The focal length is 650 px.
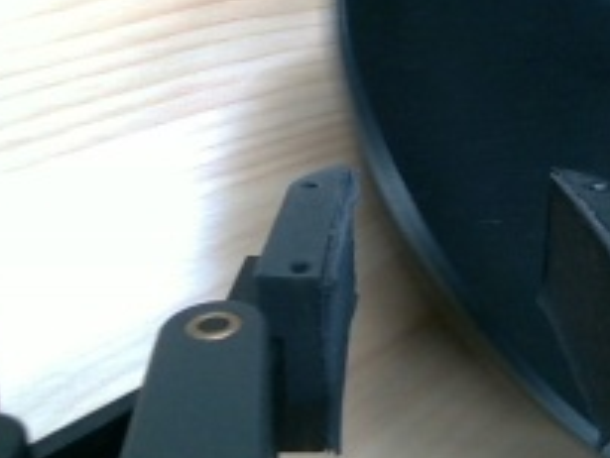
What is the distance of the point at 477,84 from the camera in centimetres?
20.2

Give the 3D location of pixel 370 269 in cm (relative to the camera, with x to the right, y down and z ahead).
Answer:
(2.0, 1.2, 19.0)

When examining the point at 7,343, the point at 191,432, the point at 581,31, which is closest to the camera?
the point at 191,432

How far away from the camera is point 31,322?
0.155 meters

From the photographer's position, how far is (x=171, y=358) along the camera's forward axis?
0.067m

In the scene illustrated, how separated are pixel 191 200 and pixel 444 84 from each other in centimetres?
8.3

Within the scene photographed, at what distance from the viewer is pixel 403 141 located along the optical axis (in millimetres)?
174

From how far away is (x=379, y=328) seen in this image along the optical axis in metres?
0.183

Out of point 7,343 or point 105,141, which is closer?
point 7,343

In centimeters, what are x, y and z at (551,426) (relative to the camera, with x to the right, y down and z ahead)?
(7.3, 5.9, 18.6)

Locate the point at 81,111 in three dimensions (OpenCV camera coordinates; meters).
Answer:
(-0.059, -0.032, 0.181)

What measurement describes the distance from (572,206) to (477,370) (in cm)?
11.1

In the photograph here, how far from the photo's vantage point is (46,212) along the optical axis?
0.166 meters

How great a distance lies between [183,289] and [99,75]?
0.066 metres

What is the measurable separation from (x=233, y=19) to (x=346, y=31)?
74mm

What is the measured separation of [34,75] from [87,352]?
0.251ft

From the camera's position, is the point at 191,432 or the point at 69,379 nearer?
the point at 191,432

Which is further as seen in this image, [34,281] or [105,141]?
[105,141]

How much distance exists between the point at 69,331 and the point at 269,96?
9.1 centimetres

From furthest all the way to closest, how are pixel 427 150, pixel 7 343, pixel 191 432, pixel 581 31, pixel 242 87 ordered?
pixel 581 31
pixel 242 87
pixel 427 150
pixel 7 343
pixel 191 432

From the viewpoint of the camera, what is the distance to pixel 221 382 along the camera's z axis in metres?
0.063

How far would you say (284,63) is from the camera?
213 mm

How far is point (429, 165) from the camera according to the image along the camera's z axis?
17.7cm
